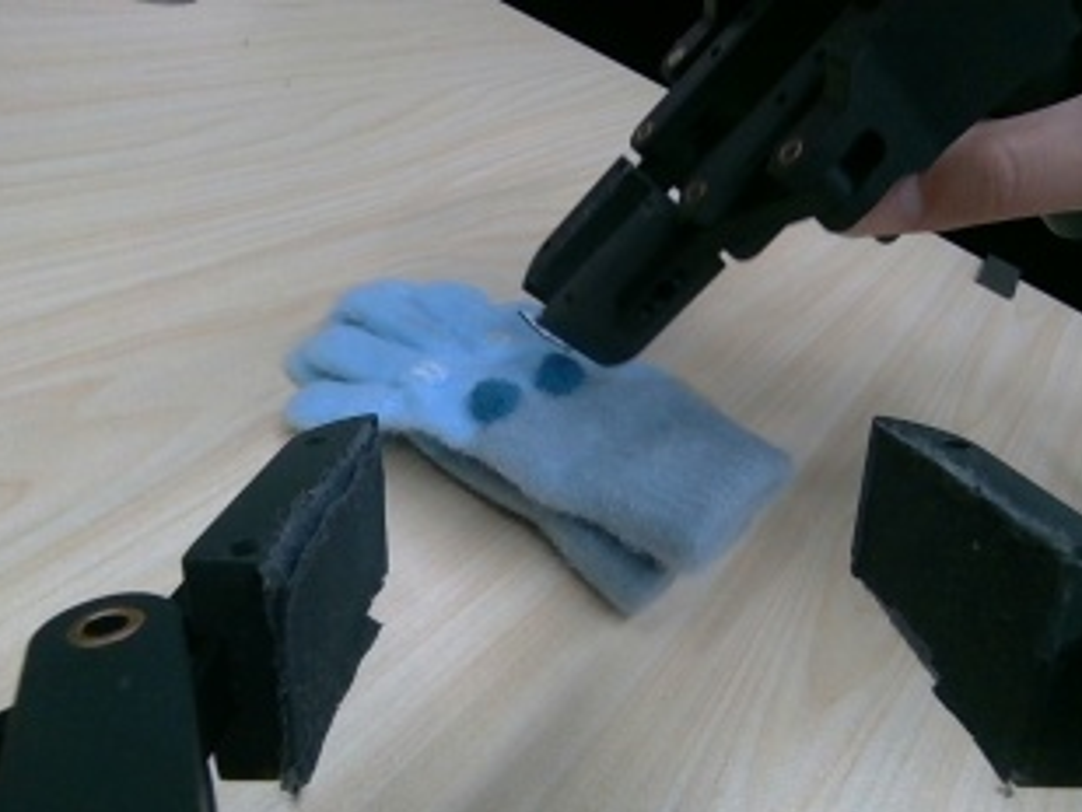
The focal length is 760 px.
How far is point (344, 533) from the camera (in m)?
0.085
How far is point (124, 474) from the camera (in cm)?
17.9
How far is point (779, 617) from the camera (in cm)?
20.3
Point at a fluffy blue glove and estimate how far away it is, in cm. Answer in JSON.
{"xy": [597, 446], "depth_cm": 19.7}
